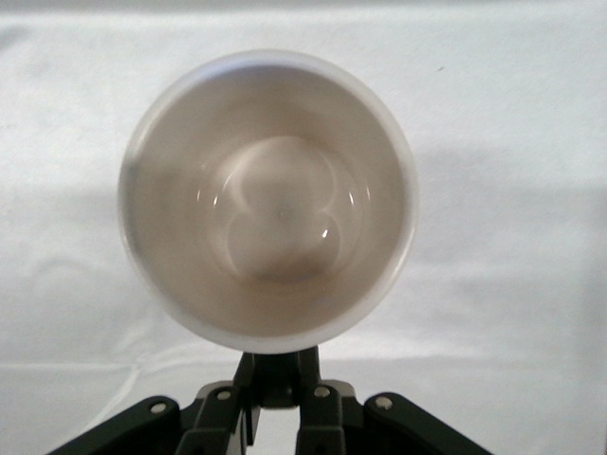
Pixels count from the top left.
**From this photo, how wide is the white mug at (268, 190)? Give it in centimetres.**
Approximately 10.3 cm.

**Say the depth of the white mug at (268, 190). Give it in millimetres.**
The camera is 187 mm from the white mug at (268, 190).

